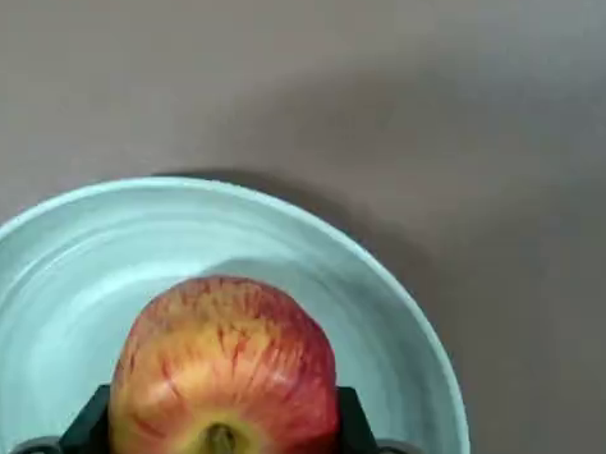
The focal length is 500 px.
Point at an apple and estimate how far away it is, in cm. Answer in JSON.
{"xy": [223, 409], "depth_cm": 11.8}
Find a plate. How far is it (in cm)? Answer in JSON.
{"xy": [24, 329], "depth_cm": 18.7}
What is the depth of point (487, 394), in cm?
18.8
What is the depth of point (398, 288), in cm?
16.0
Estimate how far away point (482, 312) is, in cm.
18.3
